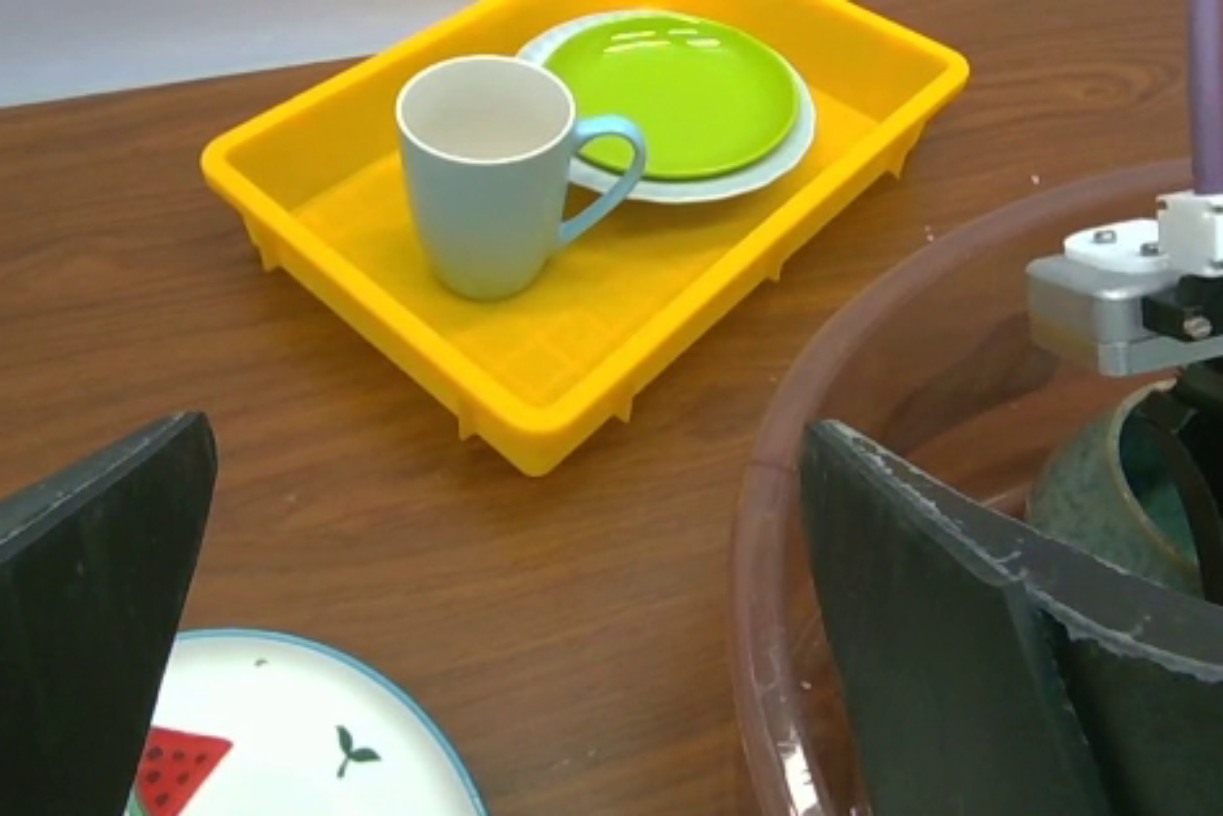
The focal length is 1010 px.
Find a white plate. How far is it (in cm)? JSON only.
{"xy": [338, 788], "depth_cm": 32.7}
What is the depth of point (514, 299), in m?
0.53
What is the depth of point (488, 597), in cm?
41.8
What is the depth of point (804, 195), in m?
0.50
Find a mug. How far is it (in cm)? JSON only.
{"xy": [493, 133], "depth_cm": 50.0}
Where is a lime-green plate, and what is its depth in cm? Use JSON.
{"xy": [711, 99], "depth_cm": 59.1}
